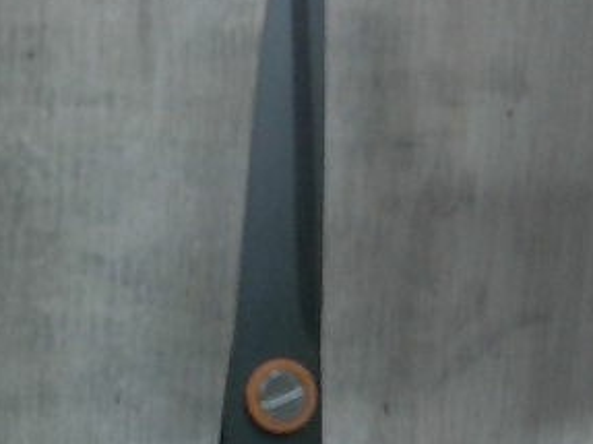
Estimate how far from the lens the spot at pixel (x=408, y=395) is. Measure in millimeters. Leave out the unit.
172

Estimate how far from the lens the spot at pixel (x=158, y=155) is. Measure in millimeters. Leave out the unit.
161

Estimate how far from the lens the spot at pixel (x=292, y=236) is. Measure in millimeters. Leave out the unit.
135

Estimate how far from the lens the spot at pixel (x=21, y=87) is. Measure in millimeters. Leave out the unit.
157

